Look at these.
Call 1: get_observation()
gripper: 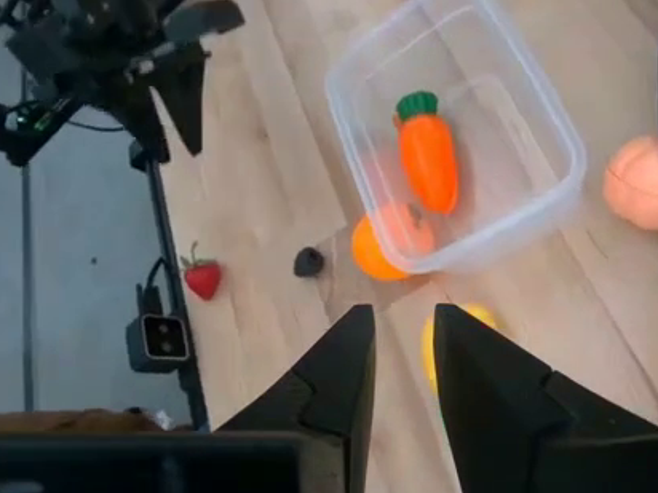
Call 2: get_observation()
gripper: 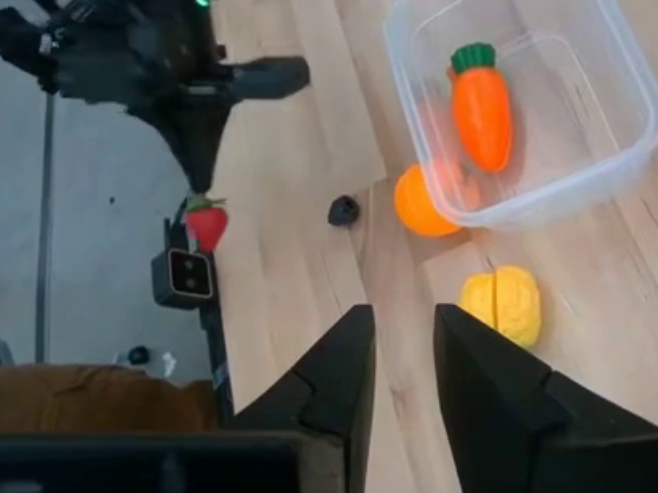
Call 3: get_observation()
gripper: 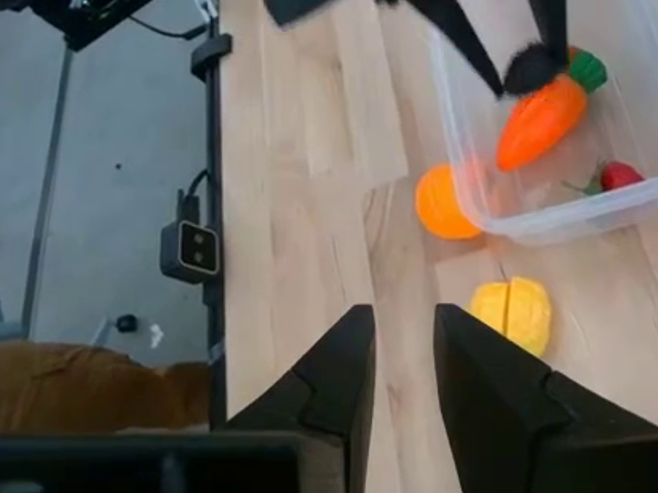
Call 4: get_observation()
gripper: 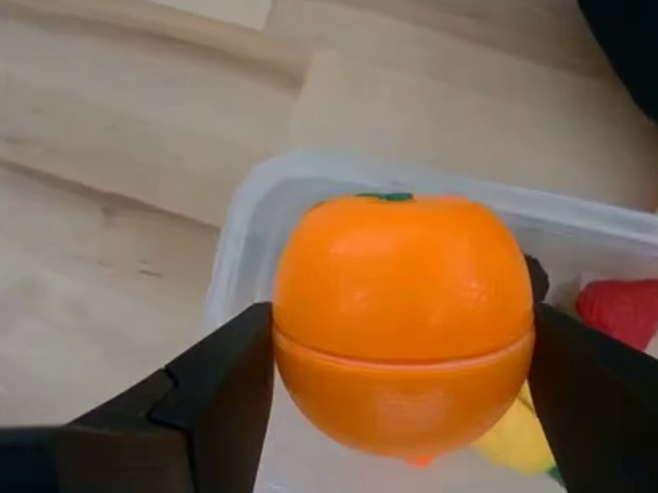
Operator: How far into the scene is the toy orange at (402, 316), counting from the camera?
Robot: Approx. 0.092 metres
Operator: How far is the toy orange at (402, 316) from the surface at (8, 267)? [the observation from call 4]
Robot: Approx. 0.252 metres
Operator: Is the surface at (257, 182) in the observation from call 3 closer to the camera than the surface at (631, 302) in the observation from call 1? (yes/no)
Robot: No
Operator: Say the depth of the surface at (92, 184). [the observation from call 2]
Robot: Approx. 2.400 metres
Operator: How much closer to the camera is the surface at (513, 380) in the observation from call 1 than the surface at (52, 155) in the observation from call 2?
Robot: 2.626 metres
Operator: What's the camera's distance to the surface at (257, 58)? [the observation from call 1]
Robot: Approx. 0.553 metres
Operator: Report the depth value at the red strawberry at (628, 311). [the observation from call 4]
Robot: Approx. 0.192 metres
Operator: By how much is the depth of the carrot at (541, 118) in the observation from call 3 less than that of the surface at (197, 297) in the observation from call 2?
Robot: 0.142 metres
